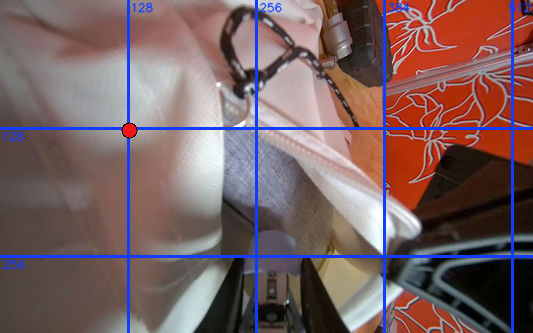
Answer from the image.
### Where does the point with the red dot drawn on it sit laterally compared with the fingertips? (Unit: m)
0.051 m to the left

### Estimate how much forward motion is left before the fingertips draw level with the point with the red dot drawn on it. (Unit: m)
about 0.006 m

